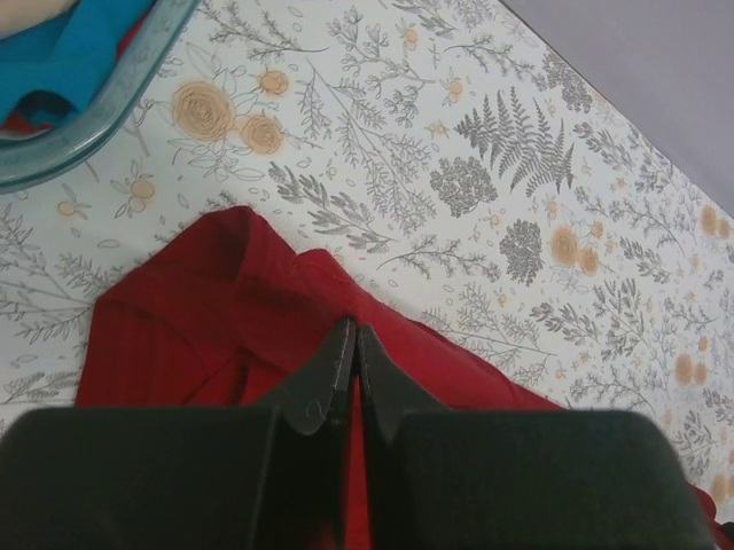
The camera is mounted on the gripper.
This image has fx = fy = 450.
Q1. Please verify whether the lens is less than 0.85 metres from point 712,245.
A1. yes

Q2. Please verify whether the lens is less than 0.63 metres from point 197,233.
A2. yes

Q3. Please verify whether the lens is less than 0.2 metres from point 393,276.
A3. no

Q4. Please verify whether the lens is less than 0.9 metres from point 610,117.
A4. yes

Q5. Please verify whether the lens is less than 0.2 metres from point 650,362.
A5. no

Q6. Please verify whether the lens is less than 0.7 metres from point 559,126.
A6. yes

